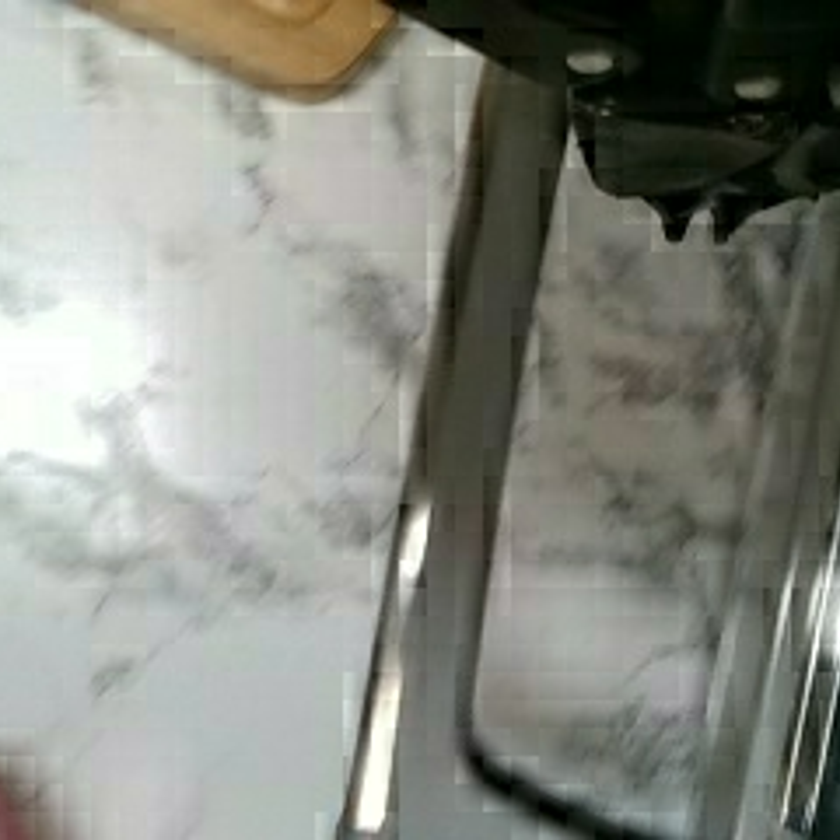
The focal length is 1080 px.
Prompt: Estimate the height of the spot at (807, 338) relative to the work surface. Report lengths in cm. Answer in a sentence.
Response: It's 1.7 cm up.

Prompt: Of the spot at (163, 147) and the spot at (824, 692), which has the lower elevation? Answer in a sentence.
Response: It's the spot at (163, 147).

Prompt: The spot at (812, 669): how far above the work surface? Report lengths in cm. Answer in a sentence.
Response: It's 4.6 cm up.

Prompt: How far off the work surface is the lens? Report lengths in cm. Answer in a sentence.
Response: It's 32.4 cm up.

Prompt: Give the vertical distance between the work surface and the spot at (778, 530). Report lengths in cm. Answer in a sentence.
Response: Its height is 2.1 cm.

